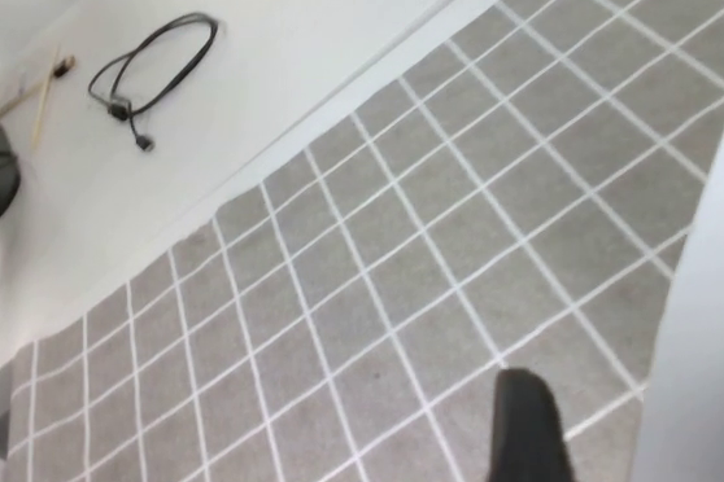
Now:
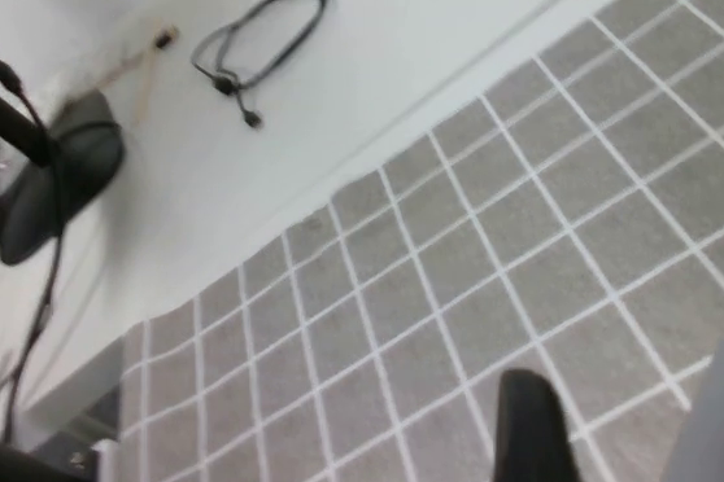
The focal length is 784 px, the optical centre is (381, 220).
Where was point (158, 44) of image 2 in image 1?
[56, 74]
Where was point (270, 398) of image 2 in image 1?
[152, 405]
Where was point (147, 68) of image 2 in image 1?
[44, 97]
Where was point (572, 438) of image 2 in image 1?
[417, 414]
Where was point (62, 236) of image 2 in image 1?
out of view
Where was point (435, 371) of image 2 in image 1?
[302, 366]
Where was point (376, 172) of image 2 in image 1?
[258, 187]
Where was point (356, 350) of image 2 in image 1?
[233, 354]
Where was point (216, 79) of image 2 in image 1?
[110, 106]
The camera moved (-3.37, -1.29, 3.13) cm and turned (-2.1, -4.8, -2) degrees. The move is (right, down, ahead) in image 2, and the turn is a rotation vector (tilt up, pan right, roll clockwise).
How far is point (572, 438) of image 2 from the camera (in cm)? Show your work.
Match in image 1: (417, 414)
Lens distortion: small
With the camera's turn undone = (417, 414) rotated by (2.1, 4.8, 2) degrees = (476, 387)
Disparity in x = 476 - 572 = -96 px
Pixels from centre = 476 - 381 = 95 px
Depth = (focal length × move right - pixels from centre × move ahead) / disparity = (784 × (-3.37) - 95 × 3.13) / (-96) = (-2642.08 - 297.35) / (-96) = -2939.43 / (-96) = 30.6 cm
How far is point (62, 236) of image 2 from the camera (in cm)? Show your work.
Match in image 1: out of view, so can't triangulate
Depth ≈ 70.0 cm
